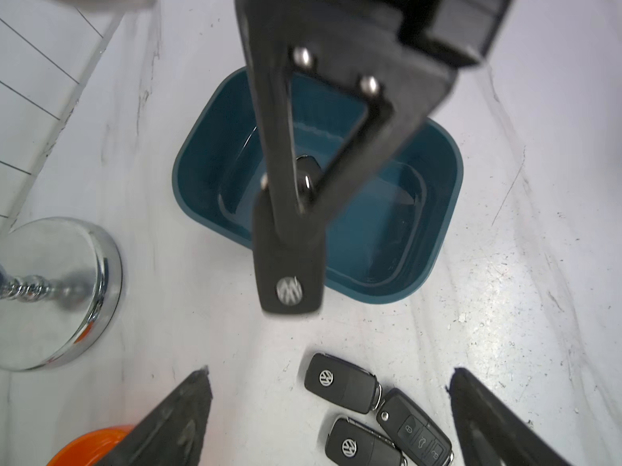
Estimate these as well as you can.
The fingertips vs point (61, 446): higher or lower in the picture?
In the picture, the fingertips appear higher than point (61, 446).
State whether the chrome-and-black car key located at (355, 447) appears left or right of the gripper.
Easy: right.
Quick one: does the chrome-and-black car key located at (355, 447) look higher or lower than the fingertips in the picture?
In the picture, the chrome-and-black car key located at (355, 447) appears lower than the fingertips.
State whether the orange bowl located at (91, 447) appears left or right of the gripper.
Easy: left.
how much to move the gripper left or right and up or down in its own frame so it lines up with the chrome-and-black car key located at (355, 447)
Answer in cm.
Move 2.7 cm right and 16.5 cm down.
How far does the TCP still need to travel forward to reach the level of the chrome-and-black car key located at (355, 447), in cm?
Close to 5.9 cm.
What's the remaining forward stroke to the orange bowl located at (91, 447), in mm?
57 mm forward.
